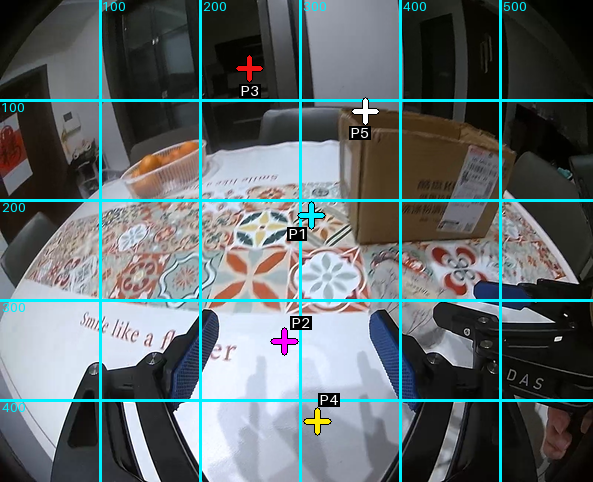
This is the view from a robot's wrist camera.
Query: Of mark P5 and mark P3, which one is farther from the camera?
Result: Mark P3
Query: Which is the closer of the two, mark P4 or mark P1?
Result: Mark P4
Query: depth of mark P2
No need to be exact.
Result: 20cm
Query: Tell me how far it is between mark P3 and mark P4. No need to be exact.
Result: 394cm
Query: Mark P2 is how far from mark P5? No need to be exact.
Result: 33cm
